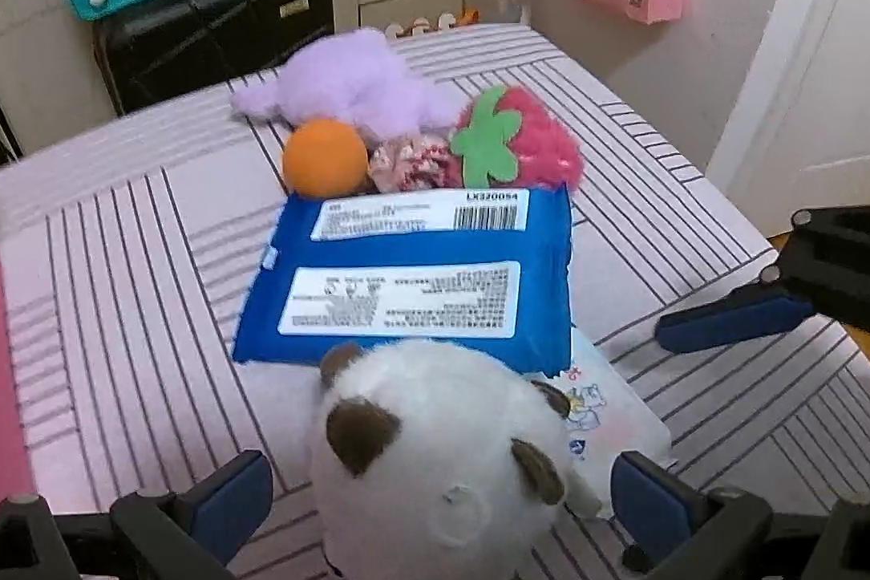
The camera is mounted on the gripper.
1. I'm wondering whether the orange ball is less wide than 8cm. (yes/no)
yes
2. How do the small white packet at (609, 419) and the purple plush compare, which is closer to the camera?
small white packet
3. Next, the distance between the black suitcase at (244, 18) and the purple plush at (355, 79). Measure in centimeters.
57.5
